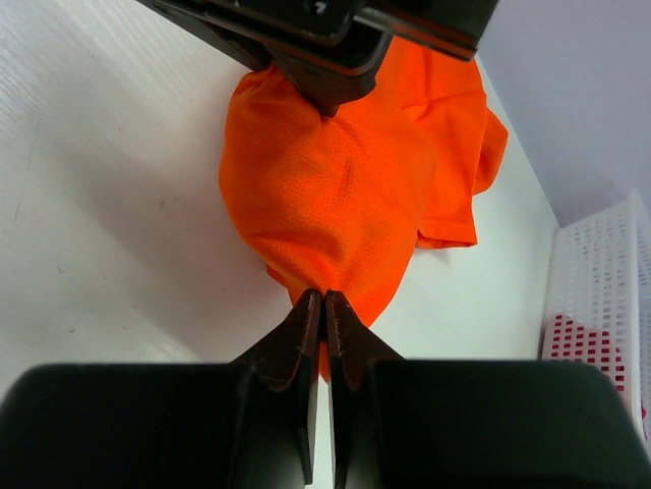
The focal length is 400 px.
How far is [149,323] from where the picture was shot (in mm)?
181

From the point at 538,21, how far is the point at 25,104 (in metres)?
0.528

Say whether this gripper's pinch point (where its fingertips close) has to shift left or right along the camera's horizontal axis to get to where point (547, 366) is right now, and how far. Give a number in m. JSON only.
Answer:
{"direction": "right", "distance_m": 0.019}

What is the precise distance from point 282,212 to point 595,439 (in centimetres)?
11.6

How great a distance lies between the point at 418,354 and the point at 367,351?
0.250m

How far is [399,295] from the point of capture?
1.022 ft

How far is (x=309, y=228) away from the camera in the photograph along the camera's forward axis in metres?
0.140

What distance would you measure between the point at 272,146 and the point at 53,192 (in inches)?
3.88

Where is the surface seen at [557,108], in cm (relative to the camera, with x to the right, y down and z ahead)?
(31.5, -17.9, 53.0)

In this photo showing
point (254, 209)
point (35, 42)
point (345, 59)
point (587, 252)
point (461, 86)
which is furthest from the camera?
point (587, 252)

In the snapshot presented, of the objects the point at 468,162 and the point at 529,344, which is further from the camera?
the point at 529,344

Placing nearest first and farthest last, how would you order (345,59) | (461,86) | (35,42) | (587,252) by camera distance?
(345,59) → (35,42) → (461,86) → (587,252)

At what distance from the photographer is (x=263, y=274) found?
0.228 meters

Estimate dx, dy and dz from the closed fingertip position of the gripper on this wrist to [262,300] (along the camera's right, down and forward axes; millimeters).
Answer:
(-33, 11, 76)

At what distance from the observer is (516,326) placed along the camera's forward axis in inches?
17.83

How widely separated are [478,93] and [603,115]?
0.953ft

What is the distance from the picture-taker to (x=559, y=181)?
605 mm

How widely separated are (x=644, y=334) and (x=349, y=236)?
694 mm

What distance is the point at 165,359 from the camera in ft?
0.604

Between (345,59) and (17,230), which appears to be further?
(17,230)

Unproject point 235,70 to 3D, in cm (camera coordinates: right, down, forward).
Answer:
(-5.1, -10.1, 23.4)

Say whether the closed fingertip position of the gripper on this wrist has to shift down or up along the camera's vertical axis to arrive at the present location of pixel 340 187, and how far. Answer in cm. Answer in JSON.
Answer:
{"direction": "up", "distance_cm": 4.1}

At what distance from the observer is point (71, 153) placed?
0.557 ft

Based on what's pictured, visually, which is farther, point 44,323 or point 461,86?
point 461,86

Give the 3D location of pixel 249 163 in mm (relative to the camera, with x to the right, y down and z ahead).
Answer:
(-25, -27, 139)

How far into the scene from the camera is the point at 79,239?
16.7cm

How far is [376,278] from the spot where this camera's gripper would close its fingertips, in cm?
2.6
